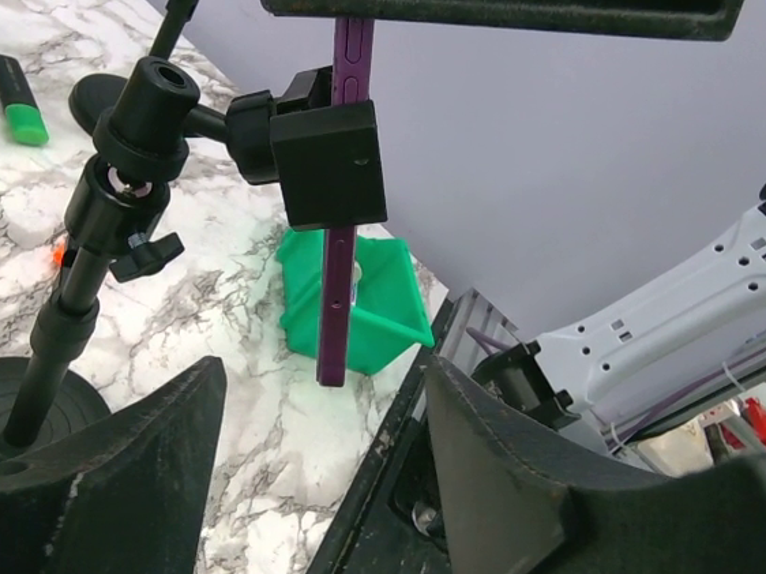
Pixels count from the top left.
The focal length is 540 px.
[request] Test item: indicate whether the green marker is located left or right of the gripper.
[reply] left
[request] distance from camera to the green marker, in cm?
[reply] 43.6 cm
